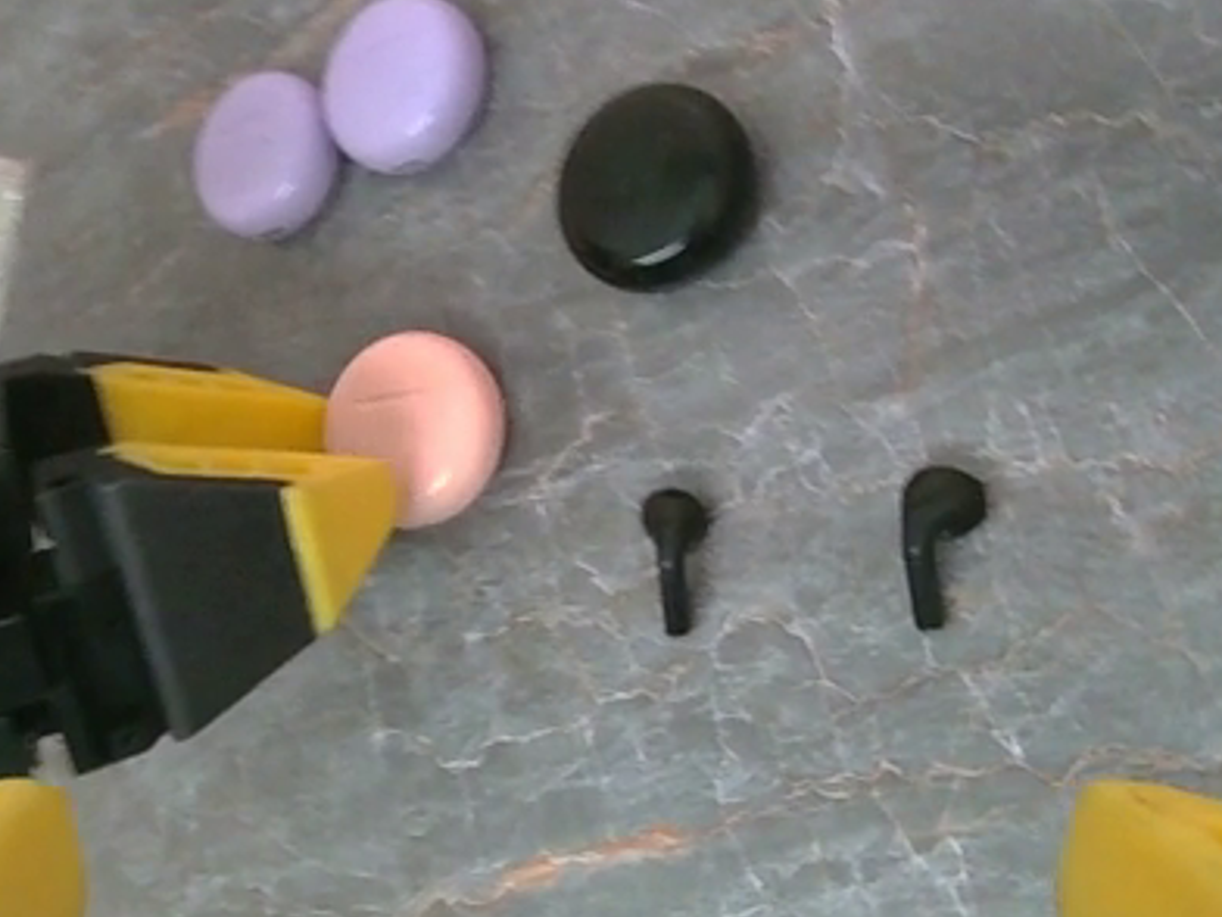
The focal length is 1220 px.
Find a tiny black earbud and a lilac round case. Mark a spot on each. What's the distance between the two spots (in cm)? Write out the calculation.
Tiny black earbud: at (671, 513), depth ≈ 26.9 cm
Lilac round case: at (409, 60), depth ≈ 32.2 cm
Difference across the image ≈ 13.0 cm
Depth difference = 32.2 − 26.9 = 5.3 cm
Distance = √(difference across the image² + depth difference²) = √(13.0² + 5.3²) = 14.0 cm
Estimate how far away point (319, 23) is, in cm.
37.2
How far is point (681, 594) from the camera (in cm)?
26.8
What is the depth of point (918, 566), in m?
0.239
